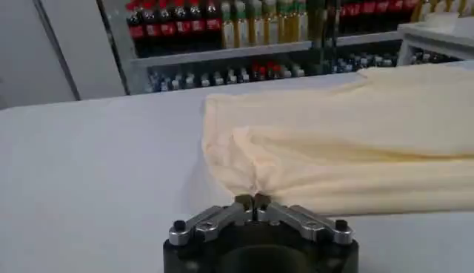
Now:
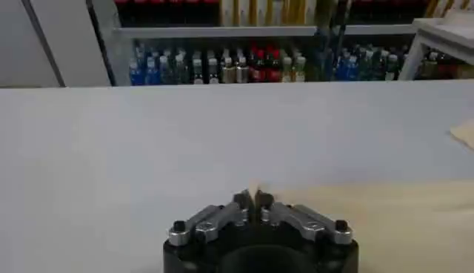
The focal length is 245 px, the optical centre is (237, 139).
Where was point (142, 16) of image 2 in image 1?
[155, 47]
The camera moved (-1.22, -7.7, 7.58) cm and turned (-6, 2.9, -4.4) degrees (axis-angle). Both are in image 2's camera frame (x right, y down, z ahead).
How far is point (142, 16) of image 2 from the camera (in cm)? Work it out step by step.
In image 1: (155, 47)
Lens distortion: small
Corrected for the turn = (155, 47) rotated by (6, -2.9, 4.4) degrees = (145, 7)
Parallax in y = 7 − 16 = -9 px, too small to triangulate
Estimated depth ≈ 102.5 cm
